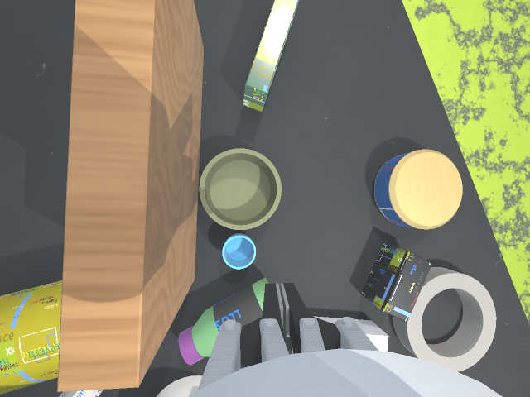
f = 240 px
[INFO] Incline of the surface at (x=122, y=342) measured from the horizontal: 0 deg
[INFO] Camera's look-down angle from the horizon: 83 deg
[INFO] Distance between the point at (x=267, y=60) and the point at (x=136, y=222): 0.184 m
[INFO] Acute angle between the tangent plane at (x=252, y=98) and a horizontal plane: 90 deg
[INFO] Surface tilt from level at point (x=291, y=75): 0 deg
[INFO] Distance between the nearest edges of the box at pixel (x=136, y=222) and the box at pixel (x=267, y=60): 0.044 m
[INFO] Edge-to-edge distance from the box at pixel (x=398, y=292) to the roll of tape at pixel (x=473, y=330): 0.013 m
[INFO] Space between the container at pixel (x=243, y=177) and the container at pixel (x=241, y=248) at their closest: 0.006 m
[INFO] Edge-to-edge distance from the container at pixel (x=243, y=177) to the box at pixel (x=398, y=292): 0.137 m
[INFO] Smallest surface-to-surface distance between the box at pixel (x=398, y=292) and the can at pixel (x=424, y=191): 0.027 m
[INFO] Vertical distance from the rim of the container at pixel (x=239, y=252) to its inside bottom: 0.021 m
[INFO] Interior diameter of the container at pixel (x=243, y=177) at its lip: 0.069 m
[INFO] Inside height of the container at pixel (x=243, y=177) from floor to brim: 0.027 m
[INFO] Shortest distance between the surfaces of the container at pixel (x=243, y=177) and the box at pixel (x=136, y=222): 0.006 m
